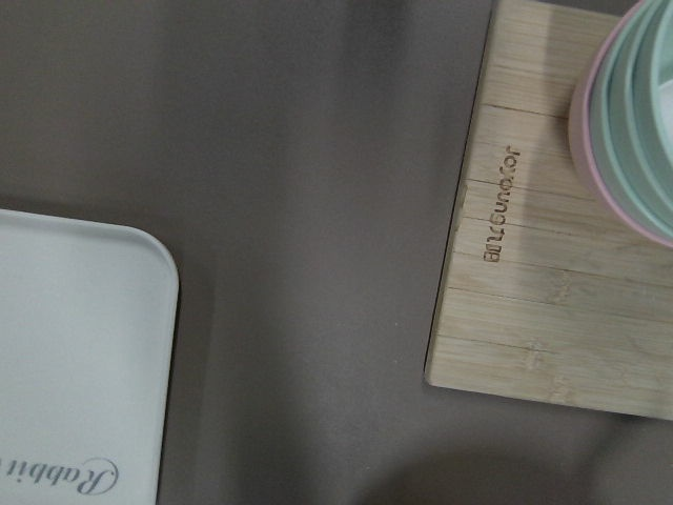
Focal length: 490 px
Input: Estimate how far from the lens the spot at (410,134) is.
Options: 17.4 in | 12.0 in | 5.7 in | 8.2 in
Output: 12.0 in
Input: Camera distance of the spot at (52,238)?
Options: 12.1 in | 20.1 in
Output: 12.1 in
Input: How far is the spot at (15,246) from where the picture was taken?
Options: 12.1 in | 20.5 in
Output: 12.1 in
